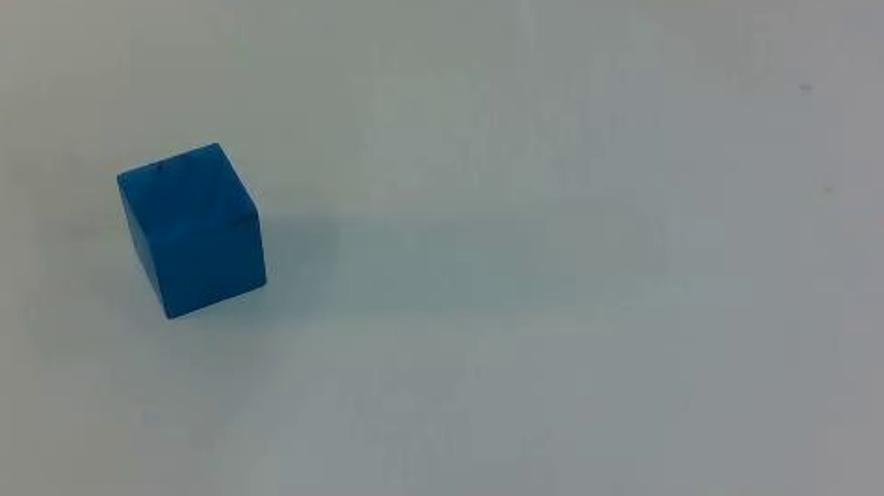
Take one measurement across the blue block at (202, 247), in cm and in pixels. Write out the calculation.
Real size ≈ 6.8 cm
Edges: (172, 157), (220, 301)
Size in the image = √((220 - 172)² + (301 - 157)²) = 152 px
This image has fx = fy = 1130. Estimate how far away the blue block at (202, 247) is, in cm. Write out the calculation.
Distance from the camera = focal length · real size / size in the image = 1130 · 6.8 / 152 = 50.6 cm
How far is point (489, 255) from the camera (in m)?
0.524
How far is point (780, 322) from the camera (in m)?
0.489
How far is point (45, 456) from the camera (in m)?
0.465
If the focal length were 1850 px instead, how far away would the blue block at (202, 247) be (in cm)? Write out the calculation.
Distance from the camera = focal length · real size / size in the image = 1850 · 6.8 / 152 = 82.8 cm
